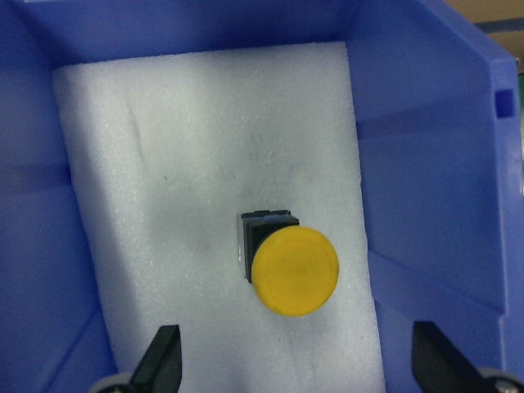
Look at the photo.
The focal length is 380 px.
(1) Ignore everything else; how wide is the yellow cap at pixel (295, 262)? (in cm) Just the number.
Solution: 3.7
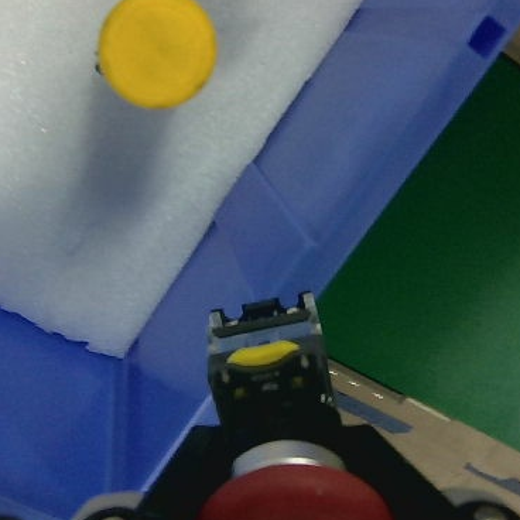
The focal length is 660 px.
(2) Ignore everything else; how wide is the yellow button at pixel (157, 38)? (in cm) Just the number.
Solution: 3.8
